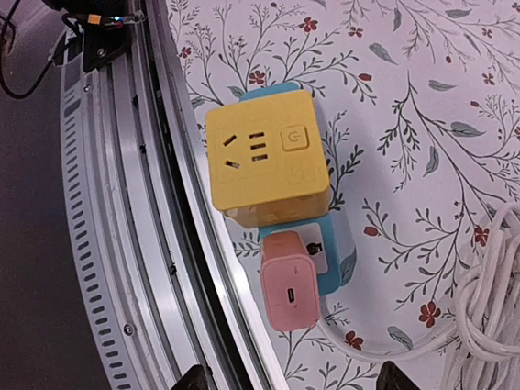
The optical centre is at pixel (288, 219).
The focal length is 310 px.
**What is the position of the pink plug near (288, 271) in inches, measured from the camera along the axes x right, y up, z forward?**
(0.0, -1.0, 5.9)

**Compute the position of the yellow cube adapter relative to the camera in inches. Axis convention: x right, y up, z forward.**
(-0.3, 0.8, 5.9)

